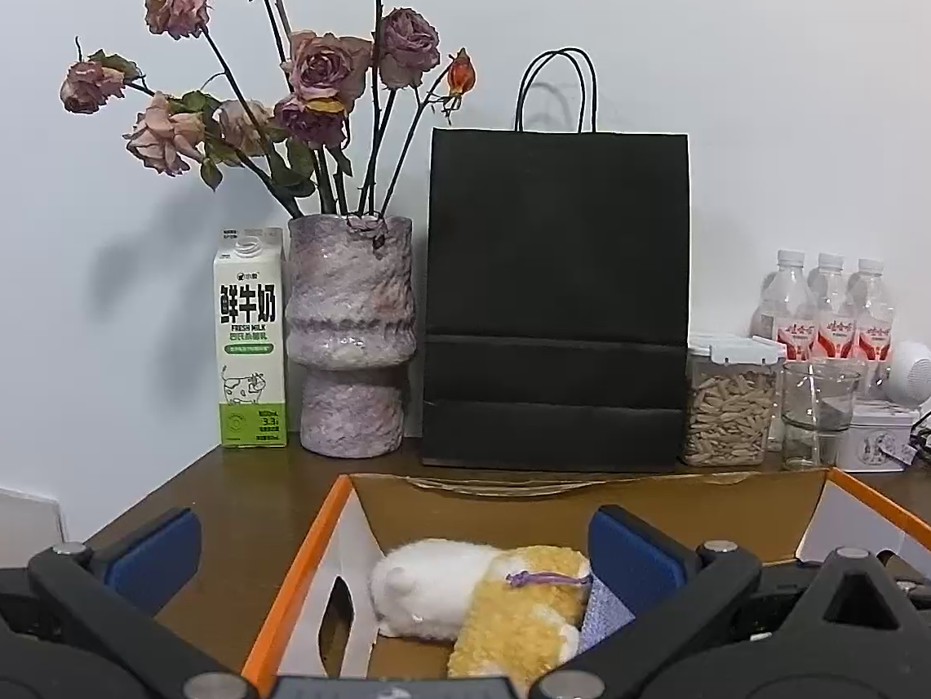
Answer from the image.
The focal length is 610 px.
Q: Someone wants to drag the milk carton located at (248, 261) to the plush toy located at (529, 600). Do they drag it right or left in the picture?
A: Right.
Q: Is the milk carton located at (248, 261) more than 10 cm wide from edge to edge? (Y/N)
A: N.
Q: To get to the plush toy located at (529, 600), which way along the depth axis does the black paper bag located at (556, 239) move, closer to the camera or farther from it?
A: Closer.
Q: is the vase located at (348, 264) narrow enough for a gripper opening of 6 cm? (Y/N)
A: N.
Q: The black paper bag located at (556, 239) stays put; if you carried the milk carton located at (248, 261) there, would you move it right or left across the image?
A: Right.
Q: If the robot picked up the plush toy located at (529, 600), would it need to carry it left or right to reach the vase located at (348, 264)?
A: Left.
